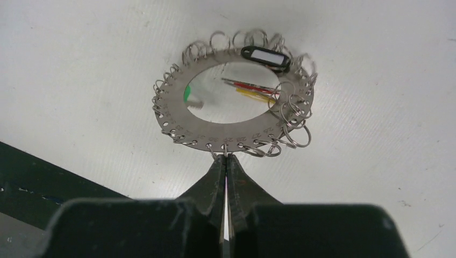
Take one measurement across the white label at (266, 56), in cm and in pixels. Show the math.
Real size: about 2.9 cm
Edges: (253, 52), (283, 61)
Apparent size = sqrt((283 - 253)^2 + (61 - 52)^2) = 31 px
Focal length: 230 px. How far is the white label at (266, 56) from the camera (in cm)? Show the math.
Depth = focal length * real size / apparent size = 230 * 2.9 / 31 = 21.5 cm
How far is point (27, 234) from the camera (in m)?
0.37
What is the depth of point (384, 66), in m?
0.23
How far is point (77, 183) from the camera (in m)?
0.33
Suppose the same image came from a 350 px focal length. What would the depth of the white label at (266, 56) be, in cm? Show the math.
Depth = focal length * real size / apparent size = 350 * 2.9 / 31 = 32.7 cm
